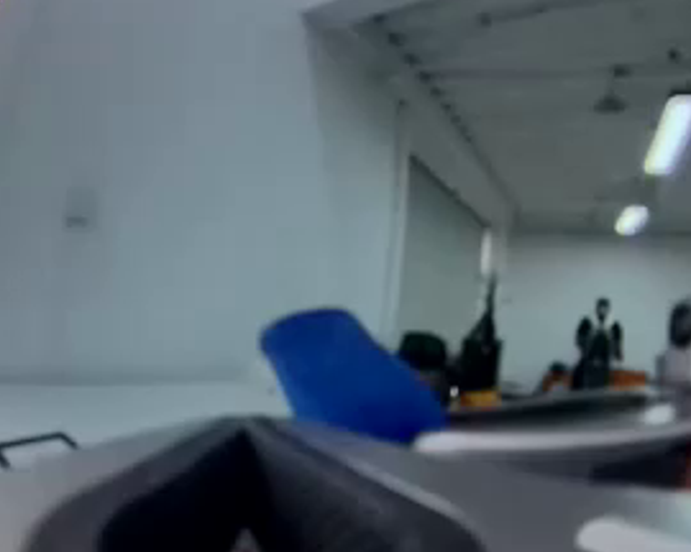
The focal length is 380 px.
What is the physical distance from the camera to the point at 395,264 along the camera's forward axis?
2.500m

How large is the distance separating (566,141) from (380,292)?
89.22 inches

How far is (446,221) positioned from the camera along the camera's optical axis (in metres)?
3.968

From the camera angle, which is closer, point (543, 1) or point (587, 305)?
point (543, 1)

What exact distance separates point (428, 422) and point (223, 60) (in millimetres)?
1439

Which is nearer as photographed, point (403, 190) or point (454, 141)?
point (403, 190)

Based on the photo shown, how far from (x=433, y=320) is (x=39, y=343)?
3477 mm

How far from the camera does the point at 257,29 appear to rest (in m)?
1.341

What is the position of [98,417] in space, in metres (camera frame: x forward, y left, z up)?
(0.703, 0.509, -0.326)

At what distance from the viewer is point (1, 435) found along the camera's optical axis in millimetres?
496

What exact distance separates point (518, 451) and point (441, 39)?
2.546 meters

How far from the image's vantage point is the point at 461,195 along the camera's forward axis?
4277 mm

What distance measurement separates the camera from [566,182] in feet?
13.557

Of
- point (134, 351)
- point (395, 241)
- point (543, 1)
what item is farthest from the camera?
point (395, 241)

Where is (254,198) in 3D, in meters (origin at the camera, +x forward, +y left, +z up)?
(1.414, 0.338, 0.296)

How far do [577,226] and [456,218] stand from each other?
7.837 ft

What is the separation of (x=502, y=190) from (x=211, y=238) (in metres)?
4.399

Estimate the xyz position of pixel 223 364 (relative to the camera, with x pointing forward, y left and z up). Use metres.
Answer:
(1.332, 0.422, -0.326)

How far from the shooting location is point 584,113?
2.700 meters

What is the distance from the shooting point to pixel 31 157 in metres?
0.712

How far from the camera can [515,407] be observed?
0.501ft

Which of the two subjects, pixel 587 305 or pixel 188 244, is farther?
pixel 587 305

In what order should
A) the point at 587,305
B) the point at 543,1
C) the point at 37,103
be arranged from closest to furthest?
the point at 37,103 → the point at 543,1 → the point at 587,305
